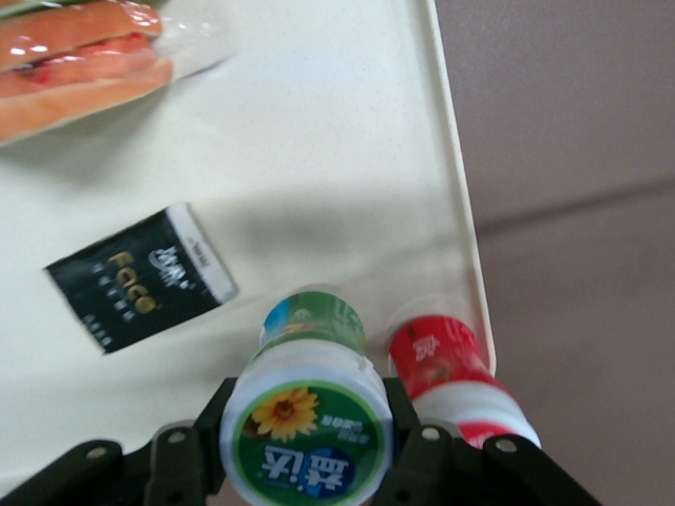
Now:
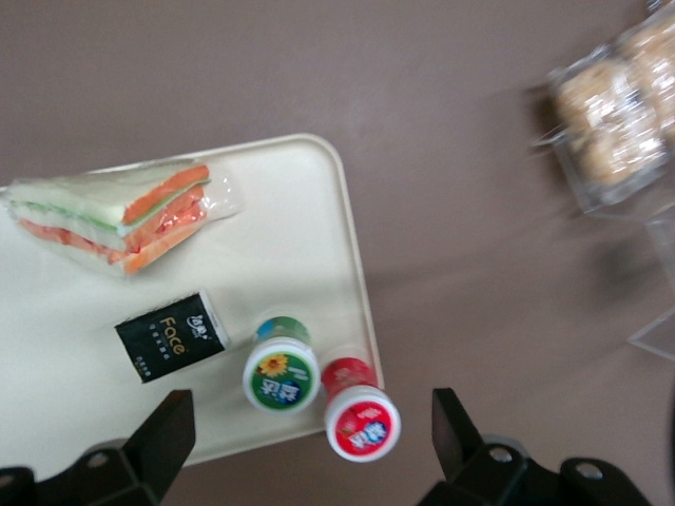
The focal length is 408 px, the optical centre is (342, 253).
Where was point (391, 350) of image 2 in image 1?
[513, 304]
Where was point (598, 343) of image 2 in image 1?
out of view
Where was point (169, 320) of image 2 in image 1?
[122, 258]
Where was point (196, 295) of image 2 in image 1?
[161, 214]
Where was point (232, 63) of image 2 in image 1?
out of view
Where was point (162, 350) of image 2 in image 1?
[121, 306]
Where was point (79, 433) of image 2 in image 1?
[48, 413]
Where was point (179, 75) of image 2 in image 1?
out of view
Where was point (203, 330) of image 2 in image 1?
[179, 273]
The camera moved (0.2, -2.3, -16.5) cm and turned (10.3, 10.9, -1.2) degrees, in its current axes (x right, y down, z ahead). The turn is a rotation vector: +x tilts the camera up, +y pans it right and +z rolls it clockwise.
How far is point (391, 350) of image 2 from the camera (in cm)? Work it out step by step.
Same point in image 1: (513, 304)
Lens distortion: small
Without the rotation = (513, 304) rotated by (-10.3, -10.9, 1.2) degrees = (430, 379)
Disparity in x = 430 − 391 = 39 px
Pixels from centre = 430 − 342 = 88 px
Depth = (focal length × move right − pixels from centre × move ahead) / disparity = (408 × 0.2 − 88 × (-16.5)) / 39 = (81.6 − (-1452)) / 39 = 1533.6 / 39 = 39.3 cm
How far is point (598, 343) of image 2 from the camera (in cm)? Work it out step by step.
Same point in image 1: out of view, so can't triangulate
Depth ≈ 42.3 cm
